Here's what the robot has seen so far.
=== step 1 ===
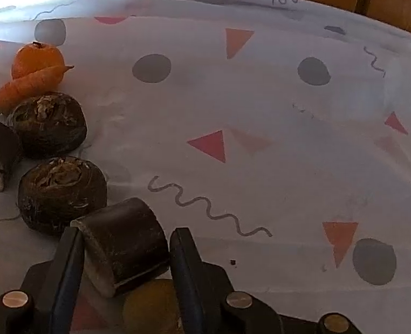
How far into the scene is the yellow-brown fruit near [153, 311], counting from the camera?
10.8 cm
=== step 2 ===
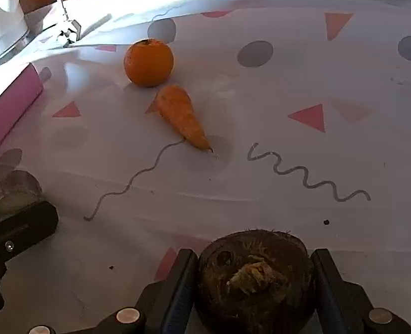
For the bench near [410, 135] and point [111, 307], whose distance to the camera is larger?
the bench near [410, 135]
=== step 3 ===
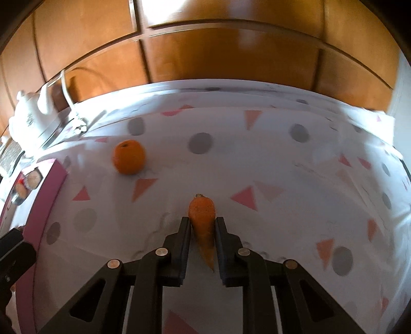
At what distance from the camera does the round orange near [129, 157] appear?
14.9 cm
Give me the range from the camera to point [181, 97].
26.1 cm
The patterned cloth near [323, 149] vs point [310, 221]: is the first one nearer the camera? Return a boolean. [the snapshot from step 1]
false
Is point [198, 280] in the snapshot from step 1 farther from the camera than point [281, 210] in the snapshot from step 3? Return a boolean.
false
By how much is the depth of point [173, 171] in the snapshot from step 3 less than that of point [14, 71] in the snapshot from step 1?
2.7 cm
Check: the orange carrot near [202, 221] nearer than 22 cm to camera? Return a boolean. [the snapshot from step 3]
true
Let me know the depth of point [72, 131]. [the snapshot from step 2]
20.6 cm
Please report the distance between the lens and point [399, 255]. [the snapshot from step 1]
16.3 cm
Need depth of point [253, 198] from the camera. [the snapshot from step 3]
13.9 cm
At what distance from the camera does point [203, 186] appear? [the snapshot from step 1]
17.8 cm
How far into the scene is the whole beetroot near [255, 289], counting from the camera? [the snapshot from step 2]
9.1 cm
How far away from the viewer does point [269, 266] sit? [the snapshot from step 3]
6.9 cm
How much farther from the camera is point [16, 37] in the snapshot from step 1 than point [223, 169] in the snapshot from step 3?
8.0 cm
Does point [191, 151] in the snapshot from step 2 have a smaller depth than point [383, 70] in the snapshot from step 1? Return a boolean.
true
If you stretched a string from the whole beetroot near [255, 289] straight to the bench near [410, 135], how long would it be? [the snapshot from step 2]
13.7 cm
